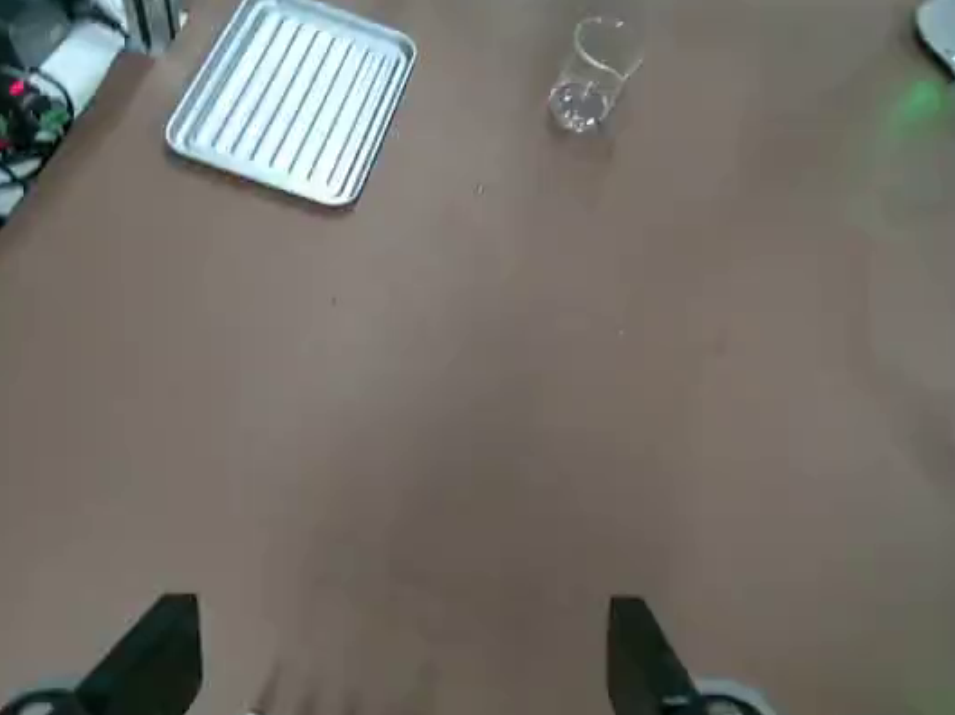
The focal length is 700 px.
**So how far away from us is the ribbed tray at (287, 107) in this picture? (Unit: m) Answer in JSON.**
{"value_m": 0.73}

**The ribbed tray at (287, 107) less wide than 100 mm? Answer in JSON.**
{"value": false}

